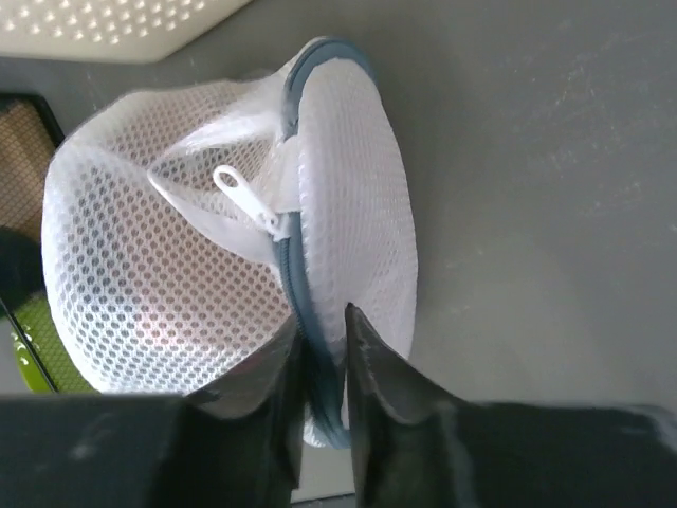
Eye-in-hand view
I want to know how far the spot at pixel [593, 343] is from the camera. (Unit: cm) Number only.

23.0

am i right that the spot at pixel [293, 239] is further from camera than the spot at pixel [171, 203]

no

How far away does the spot at pixel [292, 367] sit from the point where this was shot? (Unit: cm) Number only.

9.0

Work out how far the spot at pixel [652, 165] is from the camera's viewpoint. (Unit: cm) Number only.

19.5

The spot at pixel [117, 29] closer than the spot at pixel [201, 24]?

yes

Straight-line distance, the spot at pixel [293, 239] to the spot at pixel [593, 343]? (Unit: cm) Number only.

19.6

